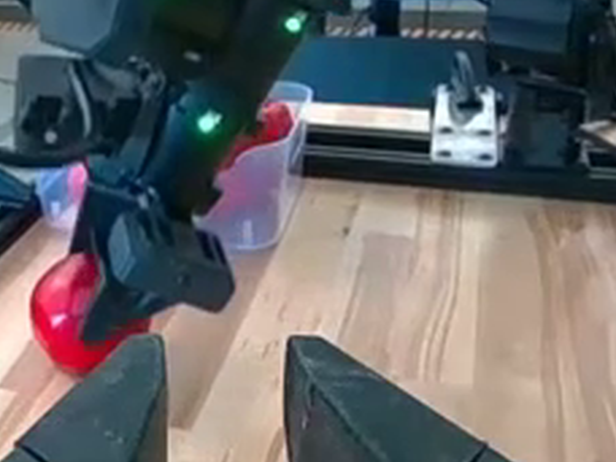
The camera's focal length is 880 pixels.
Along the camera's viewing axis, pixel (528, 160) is 71.2 centimeters out.
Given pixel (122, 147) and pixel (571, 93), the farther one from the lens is pixel (571, 93).
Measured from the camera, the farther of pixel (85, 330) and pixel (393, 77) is pixel (393, 77).
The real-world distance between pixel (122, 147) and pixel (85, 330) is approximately 10.4 centimeters.
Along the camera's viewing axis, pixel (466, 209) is 68.4 centimeters out.
